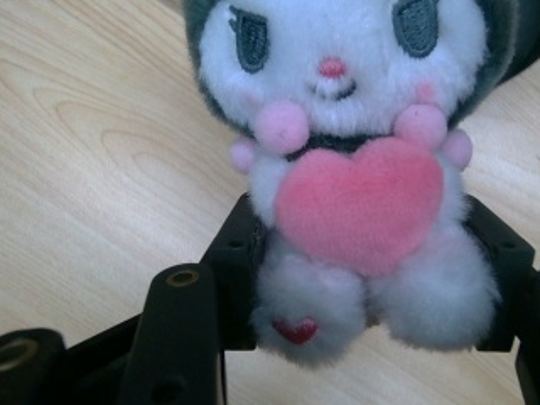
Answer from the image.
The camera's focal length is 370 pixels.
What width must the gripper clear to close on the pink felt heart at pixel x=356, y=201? Around 2.5cm
